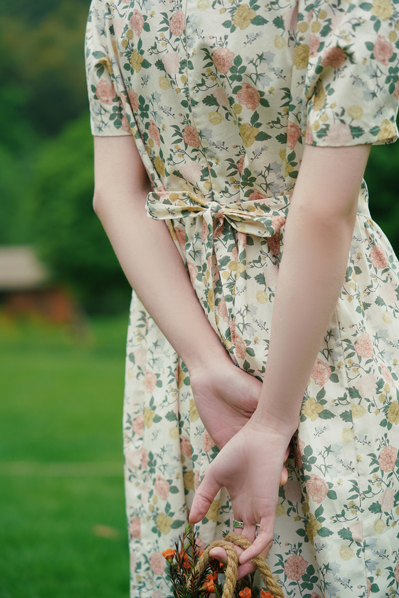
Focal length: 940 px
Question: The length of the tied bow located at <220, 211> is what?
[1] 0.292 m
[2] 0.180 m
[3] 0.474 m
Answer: 2

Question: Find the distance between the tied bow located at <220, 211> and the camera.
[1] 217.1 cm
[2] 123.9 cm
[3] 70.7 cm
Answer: 2

